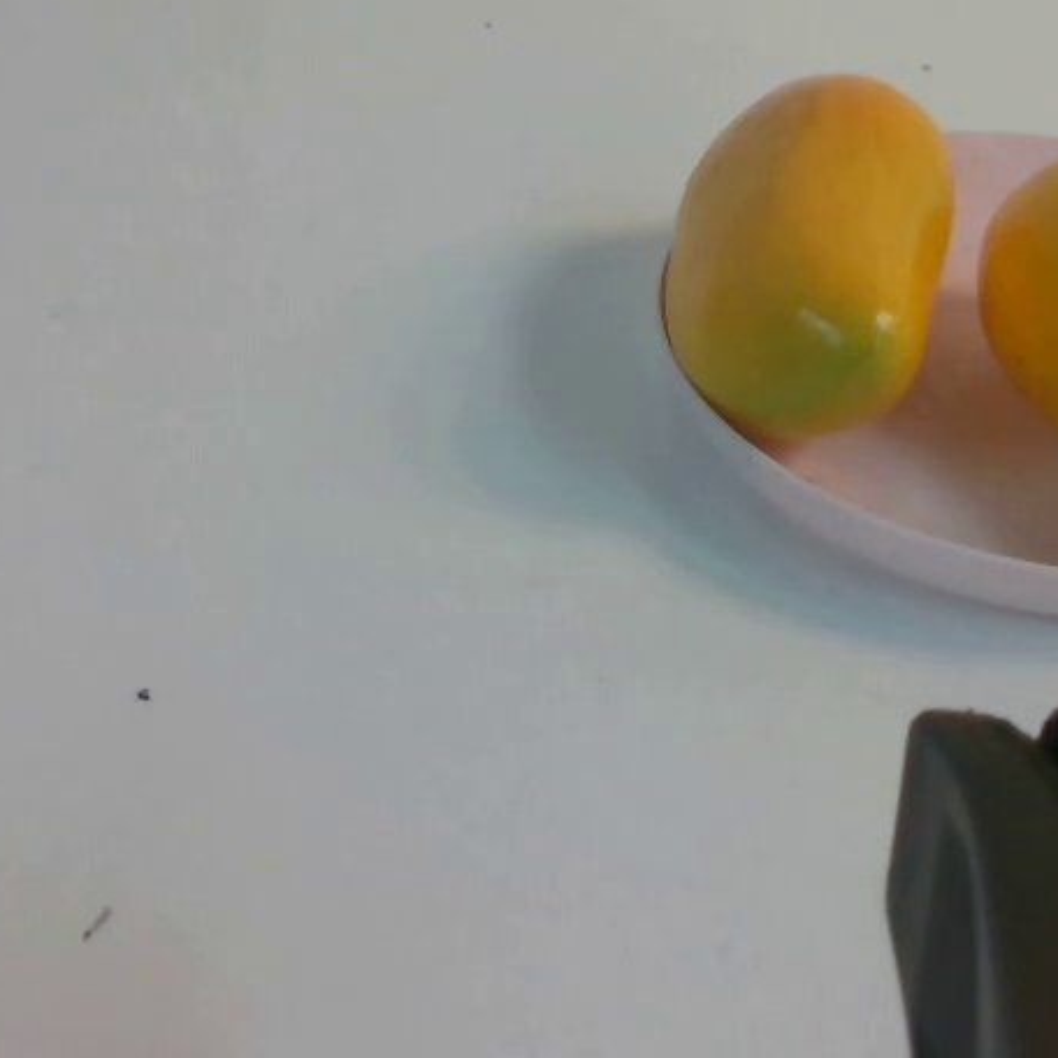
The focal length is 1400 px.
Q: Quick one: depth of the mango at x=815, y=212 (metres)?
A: 0.29 m
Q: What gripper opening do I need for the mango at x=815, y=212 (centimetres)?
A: 6 cm
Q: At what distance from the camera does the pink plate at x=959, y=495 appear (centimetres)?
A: 32 cm
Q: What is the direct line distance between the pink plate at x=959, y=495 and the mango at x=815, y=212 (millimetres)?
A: 75 mm
